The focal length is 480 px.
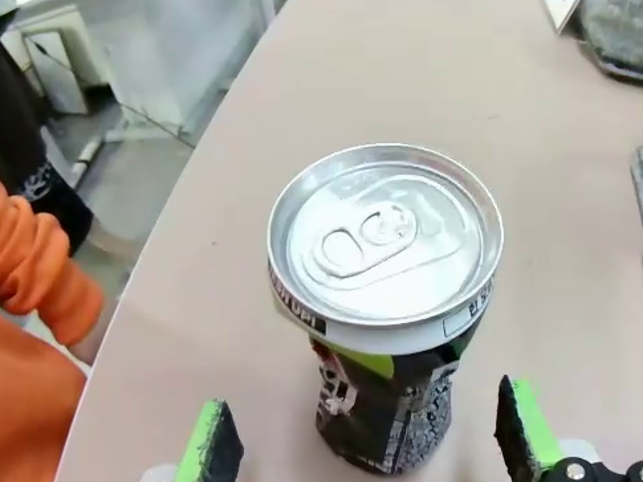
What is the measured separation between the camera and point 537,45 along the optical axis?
374mm

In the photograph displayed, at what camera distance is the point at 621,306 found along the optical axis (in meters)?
0.216

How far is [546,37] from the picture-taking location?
0.383 m

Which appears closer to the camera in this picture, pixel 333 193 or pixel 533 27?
pixel 333 193

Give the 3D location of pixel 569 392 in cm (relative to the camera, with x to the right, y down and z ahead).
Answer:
(11.5, 6.9, 19.4)

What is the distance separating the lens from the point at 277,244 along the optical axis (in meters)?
0.110

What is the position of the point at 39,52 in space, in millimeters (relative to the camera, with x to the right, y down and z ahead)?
(-1245, -849, 1760)

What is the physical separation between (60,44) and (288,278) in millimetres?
2162

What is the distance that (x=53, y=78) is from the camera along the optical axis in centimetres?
189.3

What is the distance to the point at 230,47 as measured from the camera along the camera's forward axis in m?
1.968

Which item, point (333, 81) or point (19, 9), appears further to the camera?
point (19, 9)

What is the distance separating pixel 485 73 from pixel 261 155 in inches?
7.41

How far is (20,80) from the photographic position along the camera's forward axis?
878mm

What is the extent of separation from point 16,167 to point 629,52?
109.0 centimetres

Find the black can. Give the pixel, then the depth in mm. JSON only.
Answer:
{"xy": [385, 235], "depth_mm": 106}

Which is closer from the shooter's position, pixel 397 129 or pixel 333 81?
pixel 397 129

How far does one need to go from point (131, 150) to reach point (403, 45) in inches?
66.76

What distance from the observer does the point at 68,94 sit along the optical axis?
197.9 centimetres
